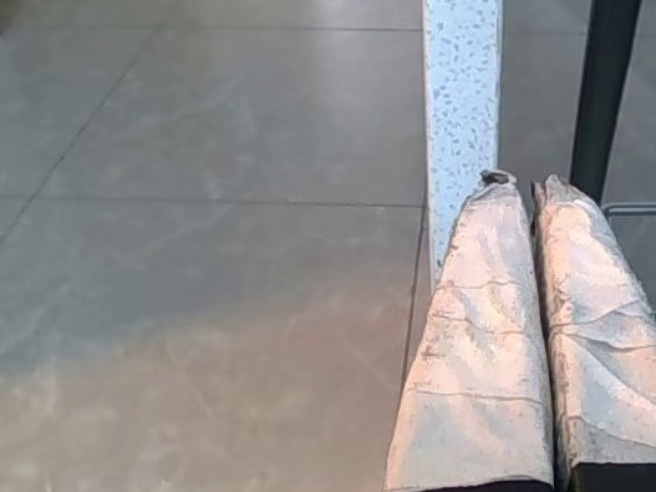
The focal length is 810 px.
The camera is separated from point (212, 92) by 157 centimeters.
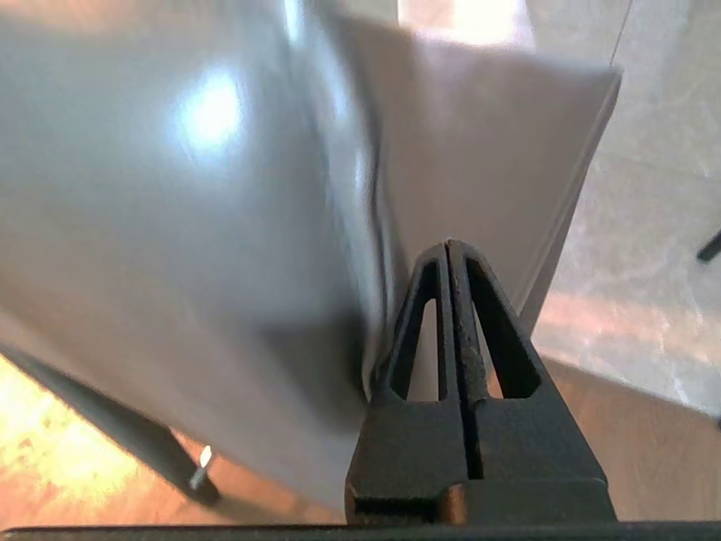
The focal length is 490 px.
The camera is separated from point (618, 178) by 114 centimeters.
